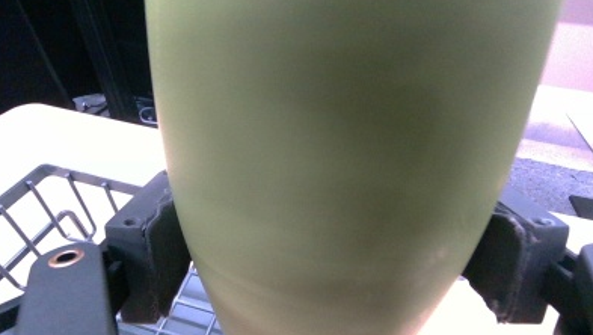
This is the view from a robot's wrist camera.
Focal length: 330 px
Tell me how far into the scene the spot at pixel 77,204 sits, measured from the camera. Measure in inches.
12.6
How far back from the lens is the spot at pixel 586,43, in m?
1.226
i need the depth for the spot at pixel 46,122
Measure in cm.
42.1
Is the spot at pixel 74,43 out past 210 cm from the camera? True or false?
False.
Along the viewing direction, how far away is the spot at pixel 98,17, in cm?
116.0
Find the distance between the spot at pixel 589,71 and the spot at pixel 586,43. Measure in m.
0.128
